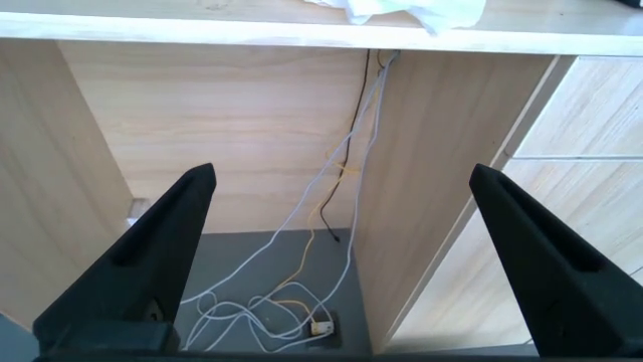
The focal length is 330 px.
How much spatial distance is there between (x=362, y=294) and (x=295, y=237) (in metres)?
0.298

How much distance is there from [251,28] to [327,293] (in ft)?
3.046

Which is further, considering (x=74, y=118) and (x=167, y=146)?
(x=167, y=146)

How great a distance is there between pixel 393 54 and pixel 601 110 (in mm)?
427

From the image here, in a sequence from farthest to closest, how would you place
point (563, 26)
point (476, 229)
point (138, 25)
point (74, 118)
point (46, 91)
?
point (74, 118) > point (46, 91) > point (476, 229) > point (563, 26) > point (138, 25)

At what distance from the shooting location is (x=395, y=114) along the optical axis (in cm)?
72.5

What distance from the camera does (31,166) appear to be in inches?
23.85

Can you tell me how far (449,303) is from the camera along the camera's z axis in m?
0.697

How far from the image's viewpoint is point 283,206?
3.657ft

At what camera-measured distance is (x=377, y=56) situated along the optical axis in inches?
28.74

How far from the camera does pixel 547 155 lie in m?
0.415

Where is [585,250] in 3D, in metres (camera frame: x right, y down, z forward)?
(0.071, 0.015, 0.087)

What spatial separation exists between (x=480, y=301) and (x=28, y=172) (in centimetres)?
91.9

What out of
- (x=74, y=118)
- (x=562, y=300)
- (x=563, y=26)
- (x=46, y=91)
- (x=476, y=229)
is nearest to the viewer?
(x=562, y=300)

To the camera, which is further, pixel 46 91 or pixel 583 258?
pixel 46 91

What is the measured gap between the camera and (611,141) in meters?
0.406

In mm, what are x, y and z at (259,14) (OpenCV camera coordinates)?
(-51, -154, 279)

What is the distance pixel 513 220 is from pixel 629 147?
0.466 m

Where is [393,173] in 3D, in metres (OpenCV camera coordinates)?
(0.171, -0.047, 0.758)

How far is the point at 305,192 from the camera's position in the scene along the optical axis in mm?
1065

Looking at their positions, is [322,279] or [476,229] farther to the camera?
[322,279]

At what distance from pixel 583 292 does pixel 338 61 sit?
74.2 cm

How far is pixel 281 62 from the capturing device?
739 millimetres
